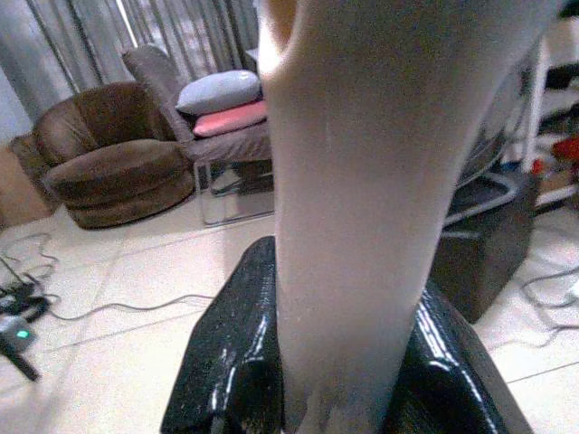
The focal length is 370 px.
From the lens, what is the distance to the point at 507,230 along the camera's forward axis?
911mm

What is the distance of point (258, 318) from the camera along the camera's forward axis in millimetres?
60

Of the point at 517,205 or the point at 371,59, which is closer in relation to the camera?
the point at 371,59

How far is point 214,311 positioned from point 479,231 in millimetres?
898

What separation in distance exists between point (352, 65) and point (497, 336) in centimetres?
106.1

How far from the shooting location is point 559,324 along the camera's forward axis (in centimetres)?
92.0

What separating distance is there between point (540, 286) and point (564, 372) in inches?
10.52

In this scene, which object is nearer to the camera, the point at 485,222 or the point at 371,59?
the point at 371,59

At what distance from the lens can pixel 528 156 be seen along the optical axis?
1101 millimetres

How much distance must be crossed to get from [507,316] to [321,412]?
42.93 inches

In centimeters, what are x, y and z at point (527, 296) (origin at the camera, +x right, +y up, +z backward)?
(65.0, -22.0, -100.6)

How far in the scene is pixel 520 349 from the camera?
34.80 inches

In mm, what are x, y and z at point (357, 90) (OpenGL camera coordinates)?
(9, 18, -52)

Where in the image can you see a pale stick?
(348, 181)

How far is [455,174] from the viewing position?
2.50 inches

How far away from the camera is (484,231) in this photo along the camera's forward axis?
0.849 meters

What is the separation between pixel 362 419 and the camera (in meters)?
0.060

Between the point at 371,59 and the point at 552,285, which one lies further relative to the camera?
the point at 552,285
